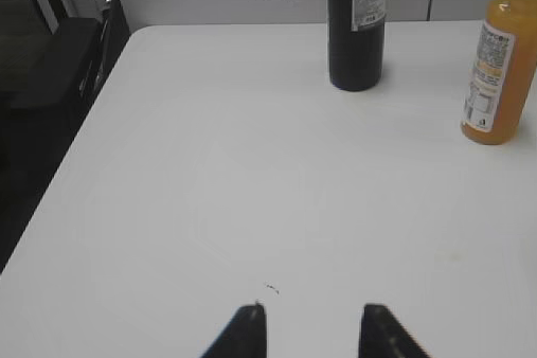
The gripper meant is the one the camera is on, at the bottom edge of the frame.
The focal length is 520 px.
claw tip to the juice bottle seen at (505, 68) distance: 39cm
